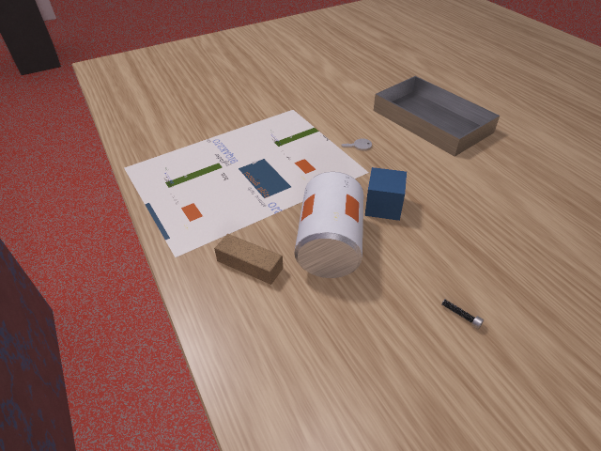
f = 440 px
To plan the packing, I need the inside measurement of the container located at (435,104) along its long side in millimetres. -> 167
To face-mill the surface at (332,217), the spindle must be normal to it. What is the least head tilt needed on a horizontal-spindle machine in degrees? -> 86
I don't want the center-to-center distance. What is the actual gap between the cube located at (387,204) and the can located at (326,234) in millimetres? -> 7
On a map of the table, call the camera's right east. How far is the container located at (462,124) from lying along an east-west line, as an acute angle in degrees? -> 52
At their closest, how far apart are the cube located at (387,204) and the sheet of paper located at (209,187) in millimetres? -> 36
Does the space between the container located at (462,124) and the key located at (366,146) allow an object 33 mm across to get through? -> Yep
